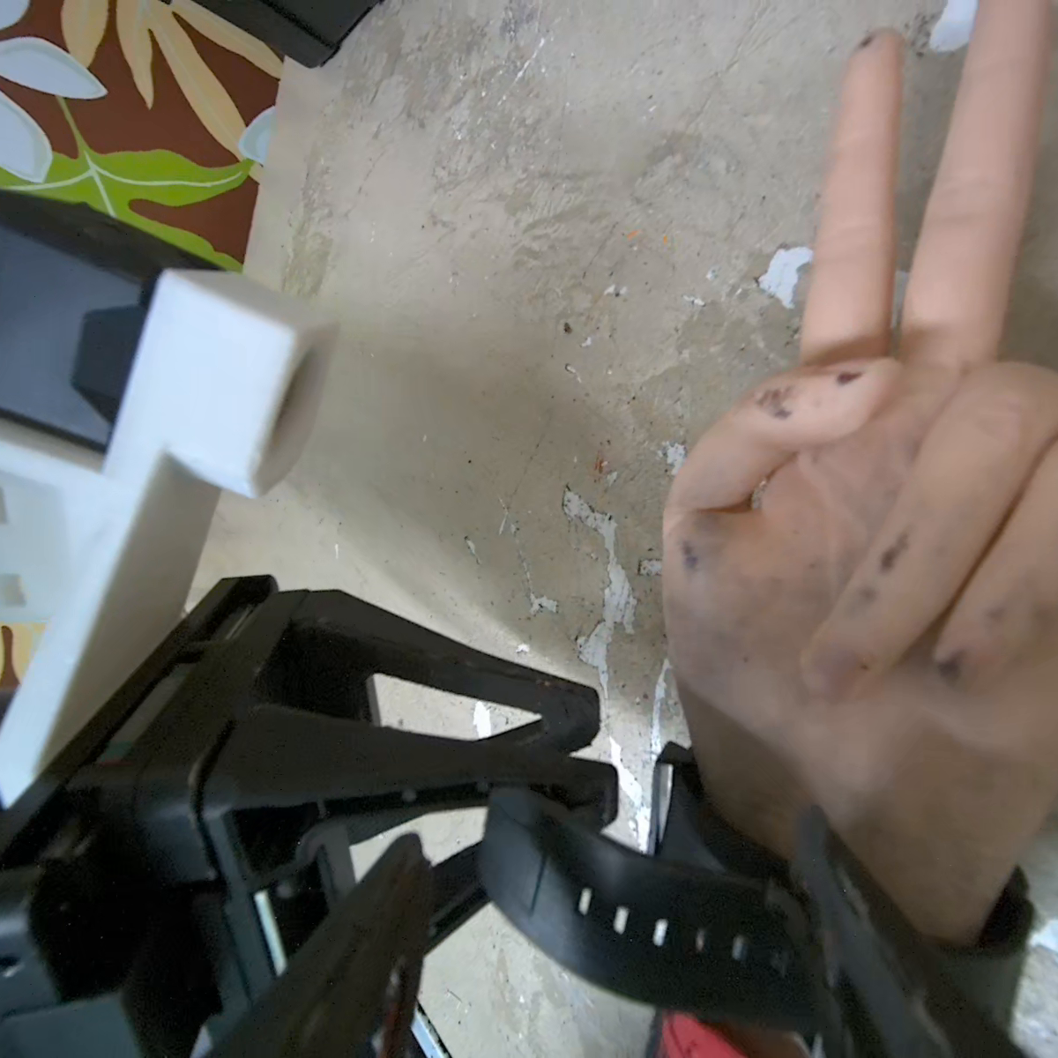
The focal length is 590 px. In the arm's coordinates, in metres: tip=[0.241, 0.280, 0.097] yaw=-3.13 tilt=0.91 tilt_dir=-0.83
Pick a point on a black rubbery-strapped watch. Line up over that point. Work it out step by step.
Black rubbery-strapped watch: pixel (715, 931)
Where the gripper would land: (708, 825)
Offset right in the image ≈ 0.010 m
Offset up in the image ≈ -0.011 m
Image right, in the arm's axes = (cos(yaw), sin(yaw)) = (cos(-3.13), sin(-3.13)) = (-1.000, -0.012)
Image up, in the arm's axes = (-sin(yaw), cos(yaw)) = (0.012, -1.000)
Move = offset right × image right + offset up × image up = 0.010 × (-1.000, -0.012) + (-0.011) × (0.012, -1.000) = (-0.010, 0.011) m
New position = tip + move = (0.241, 0.280) + (-0.010, 0.011) = (0.231, 0.291) m
Distance to move = √((-0.010)² + 0.011²) = 0.015 m
Lined up to begin with (within 0.02 m)? 0.015 < 0.02, so yes
